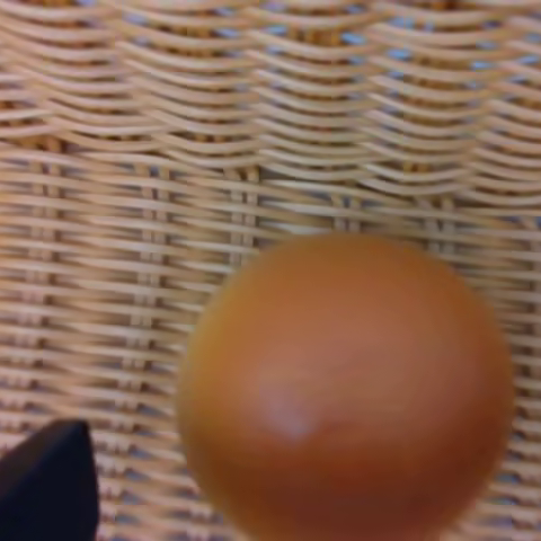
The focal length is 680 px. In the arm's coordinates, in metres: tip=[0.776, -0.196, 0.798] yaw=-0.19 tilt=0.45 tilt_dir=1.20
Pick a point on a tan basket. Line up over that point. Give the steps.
Tan basket: at (157, 140)
Where the gripper would land: (330, 406)
Offset right in the image ≈ -0.042 m
Offset up in the image ≈ 0.066 m
Image right, in the arm's axes = (cos(yaw), sin(yaw)) = (cos(-0.19), sin(-0.19)) = (0.982, -0.189)
Image up, in the arm's axes = (-sin(yaw), cos(yaw)) = (0.189, 0.982)
Move = offset right × image right + offset up × image up = -0.042 × (0.982, -0.189) + 0.066 × (0.189, 0.982) = (-0.029, 0.073) m
Goal = tip + move = (0.776, -0.196) + (-0.029, 0.073) = (0.747, -0.123) m
Distance to move = √((-0.029)² + 0.073²) = 0.079 m
Lined up already (within 0.02 m)? 0.079 ≥ 0.02, so no
